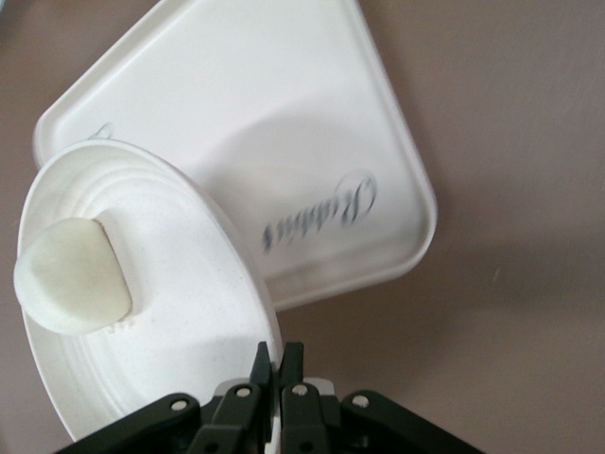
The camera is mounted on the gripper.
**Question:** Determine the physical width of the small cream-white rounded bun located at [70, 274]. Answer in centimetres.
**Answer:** 5.6 cm

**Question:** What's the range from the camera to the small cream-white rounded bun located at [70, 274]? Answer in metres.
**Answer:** 0.195 m

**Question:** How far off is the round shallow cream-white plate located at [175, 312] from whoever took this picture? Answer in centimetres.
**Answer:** 18.9 cm

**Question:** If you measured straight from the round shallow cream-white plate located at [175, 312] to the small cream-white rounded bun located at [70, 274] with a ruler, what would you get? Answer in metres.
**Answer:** 0.063 m

